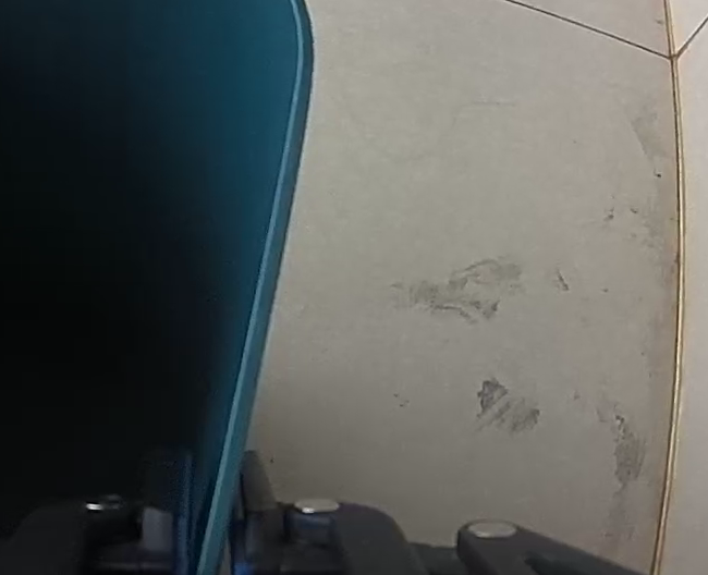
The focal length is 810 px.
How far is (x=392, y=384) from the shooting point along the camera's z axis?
423 mm

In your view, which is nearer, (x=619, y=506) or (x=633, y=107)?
(x=619, y=506)

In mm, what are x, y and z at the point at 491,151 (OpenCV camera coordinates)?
(86, -83, 492)

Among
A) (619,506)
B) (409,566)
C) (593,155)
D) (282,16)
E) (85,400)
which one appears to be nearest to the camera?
(409,566)

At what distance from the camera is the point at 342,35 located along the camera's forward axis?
503 millimetres

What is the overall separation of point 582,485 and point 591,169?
20.0 centimetres

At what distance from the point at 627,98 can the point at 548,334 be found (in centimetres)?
19.5

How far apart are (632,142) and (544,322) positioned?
156 mm

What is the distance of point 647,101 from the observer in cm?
53.8

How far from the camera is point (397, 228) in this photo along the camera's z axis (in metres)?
0.458

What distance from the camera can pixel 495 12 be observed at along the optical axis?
0.539m

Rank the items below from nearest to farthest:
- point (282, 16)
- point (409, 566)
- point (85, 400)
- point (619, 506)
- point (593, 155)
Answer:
point (409, 566) → point (282, 16) → point (85, 400) → point (619, 506) → point (593, 155)

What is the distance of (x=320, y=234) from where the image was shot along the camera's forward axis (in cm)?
44.6

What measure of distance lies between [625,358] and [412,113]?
19.4 cm

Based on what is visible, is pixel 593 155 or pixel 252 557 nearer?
pixel 252 557

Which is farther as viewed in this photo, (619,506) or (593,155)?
(593,155)

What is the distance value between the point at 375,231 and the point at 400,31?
15.0 cm

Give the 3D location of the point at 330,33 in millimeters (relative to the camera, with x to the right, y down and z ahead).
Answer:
(-12, -162, 502)

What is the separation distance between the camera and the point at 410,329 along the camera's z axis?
43.6 cm

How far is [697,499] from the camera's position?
40.1cm

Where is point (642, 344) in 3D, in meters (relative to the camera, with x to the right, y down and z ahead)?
(0.173, 0.033, 0.464)

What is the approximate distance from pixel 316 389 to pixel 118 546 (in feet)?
1.050

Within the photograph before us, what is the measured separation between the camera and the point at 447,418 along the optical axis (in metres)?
0.422
